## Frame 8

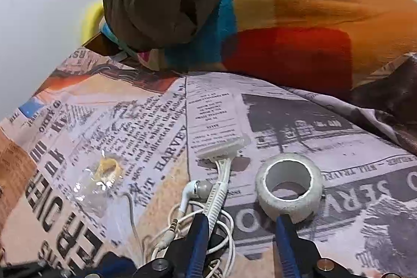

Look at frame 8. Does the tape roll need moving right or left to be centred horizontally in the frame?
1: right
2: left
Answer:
2
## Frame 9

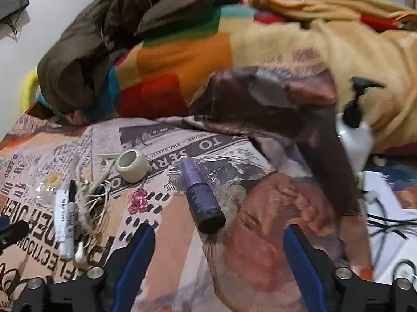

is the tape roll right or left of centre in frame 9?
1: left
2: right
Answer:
1
